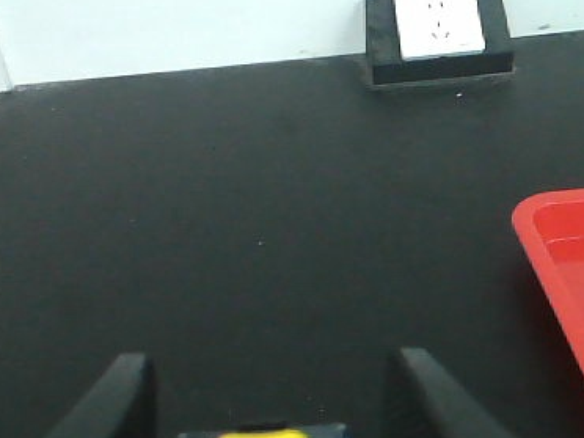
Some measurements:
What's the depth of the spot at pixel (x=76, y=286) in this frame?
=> 0.594 metres.
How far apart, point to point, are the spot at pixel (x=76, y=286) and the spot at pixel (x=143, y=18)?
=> 0.399 metres.
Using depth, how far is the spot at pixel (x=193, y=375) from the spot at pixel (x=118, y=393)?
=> 0.416 metres.
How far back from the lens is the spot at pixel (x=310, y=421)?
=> 0.468 metres.
